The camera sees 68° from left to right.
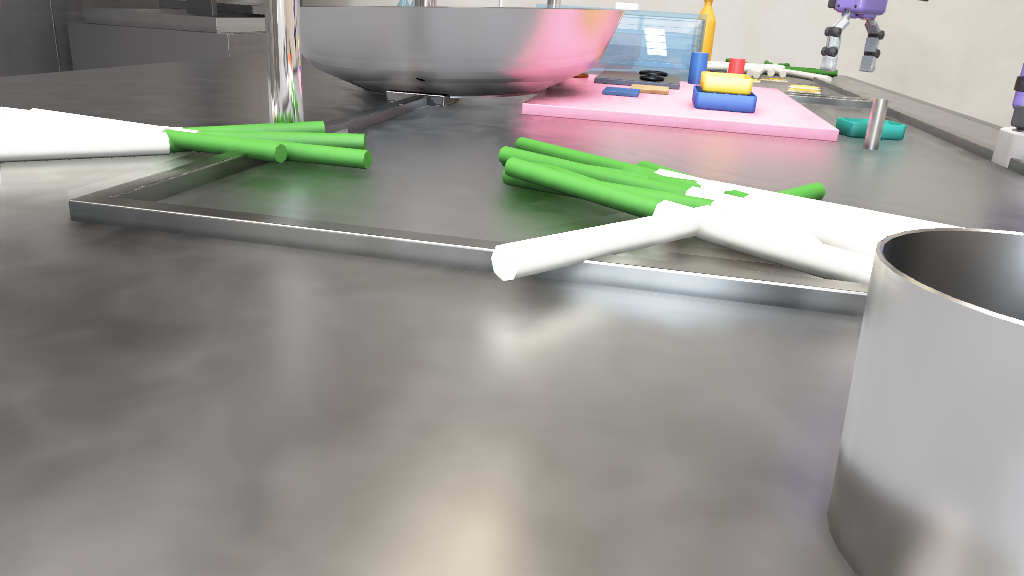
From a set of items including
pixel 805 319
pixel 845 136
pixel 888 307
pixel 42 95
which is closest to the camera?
pixel 888 307

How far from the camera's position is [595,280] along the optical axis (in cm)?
47.6

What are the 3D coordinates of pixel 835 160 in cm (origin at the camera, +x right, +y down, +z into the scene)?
(41.5, -16.3, 98.2)

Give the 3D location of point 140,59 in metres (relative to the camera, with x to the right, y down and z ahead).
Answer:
(-1.268, -0.780, 2.617)

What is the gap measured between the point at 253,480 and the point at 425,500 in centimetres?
6.0

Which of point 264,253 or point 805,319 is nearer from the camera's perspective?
point 805,319

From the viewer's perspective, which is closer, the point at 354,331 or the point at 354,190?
the point at 354,331

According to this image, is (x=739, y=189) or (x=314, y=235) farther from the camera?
(x=739, y=189)

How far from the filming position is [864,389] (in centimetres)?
23.3

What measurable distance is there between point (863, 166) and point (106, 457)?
0.92 meters

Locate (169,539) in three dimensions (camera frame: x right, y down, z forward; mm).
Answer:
(-104, 77, 234)

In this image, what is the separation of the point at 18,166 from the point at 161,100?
0.48m

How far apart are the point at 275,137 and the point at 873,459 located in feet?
2.23

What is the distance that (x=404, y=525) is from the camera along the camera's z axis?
247mm

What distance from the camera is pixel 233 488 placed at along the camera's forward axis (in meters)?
0.26

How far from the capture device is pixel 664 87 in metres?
1.55

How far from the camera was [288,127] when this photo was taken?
813 millimetres

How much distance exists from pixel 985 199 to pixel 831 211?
0.34 meters

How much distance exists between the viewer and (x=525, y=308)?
43.2 centimetres

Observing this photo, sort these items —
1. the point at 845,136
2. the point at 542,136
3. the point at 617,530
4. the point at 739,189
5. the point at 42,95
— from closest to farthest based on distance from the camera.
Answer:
the point at 617,530
the point at 739,189
the point at 542,136
the point at 42,95
the point at 845,136

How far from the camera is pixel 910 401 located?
0.21 m

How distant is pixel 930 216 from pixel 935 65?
114.02 inches

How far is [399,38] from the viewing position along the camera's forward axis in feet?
3.74
